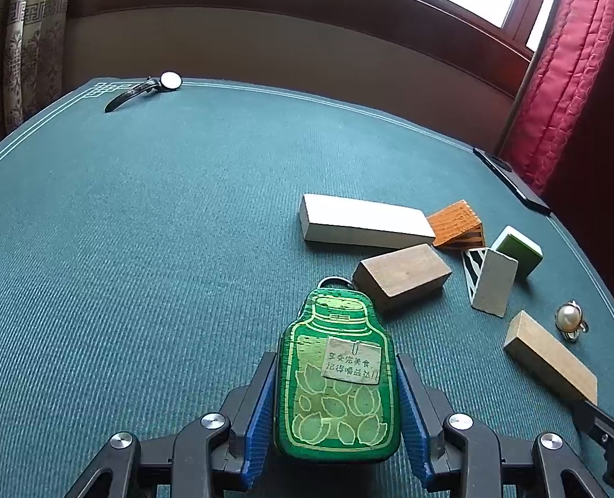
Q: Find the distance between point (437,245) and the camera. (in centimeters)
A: 22.2cm
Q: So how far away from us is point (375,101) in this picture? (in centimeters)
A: 61.6cm
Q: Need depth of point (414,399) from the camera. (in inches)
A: 3.2in
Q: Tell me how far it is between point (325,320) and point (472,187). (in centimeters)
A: 32.4cm
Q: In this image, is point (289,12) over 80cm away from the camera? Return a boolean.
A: False
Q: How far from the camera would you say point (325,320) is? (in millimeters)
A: 112mm
